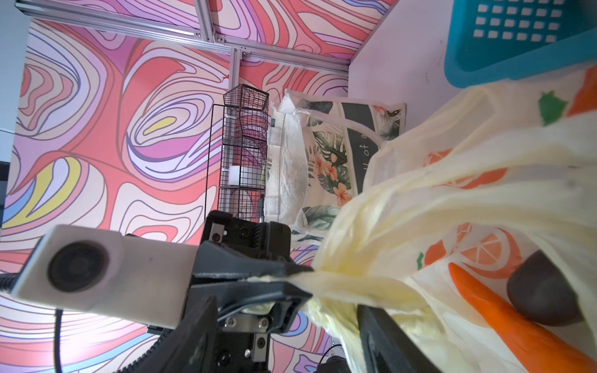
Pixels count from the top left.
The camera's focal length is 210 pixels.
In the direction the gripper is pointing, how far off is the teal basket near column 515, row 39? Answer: 7.0 in.
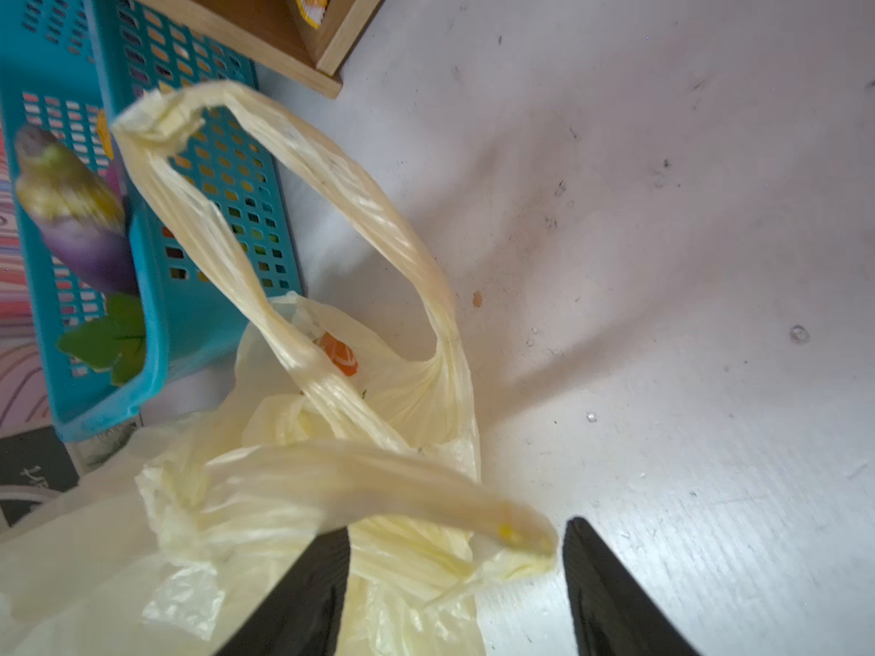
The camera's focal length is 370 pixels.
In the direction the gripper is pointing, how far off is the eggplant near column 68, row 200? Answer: 3.6 in.
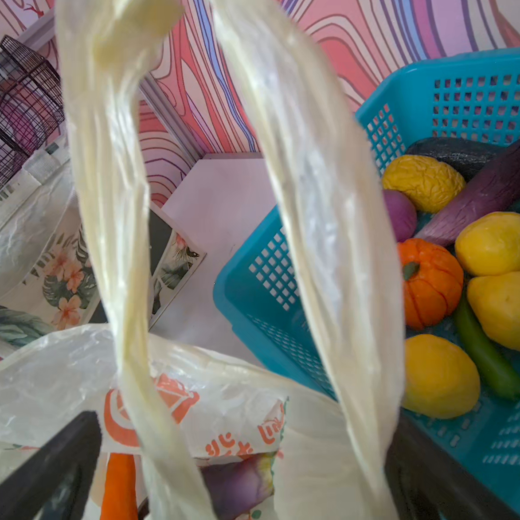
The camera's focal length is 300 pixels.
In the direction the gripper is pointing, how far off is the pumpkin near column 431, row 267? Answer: 6.3 in.
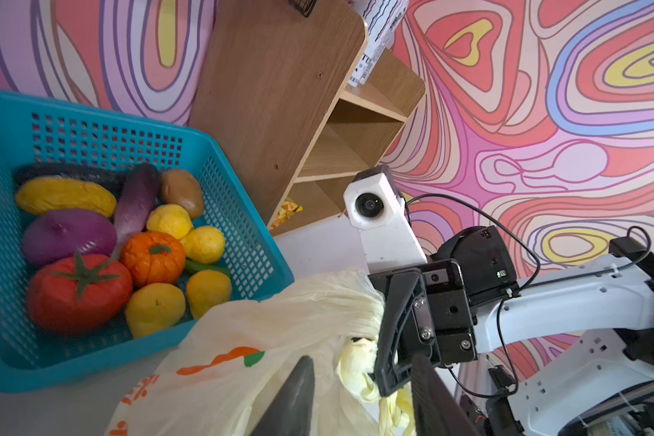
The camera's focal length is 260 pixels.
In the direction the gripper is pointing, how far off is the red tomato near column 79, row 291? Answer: 5.6 in.
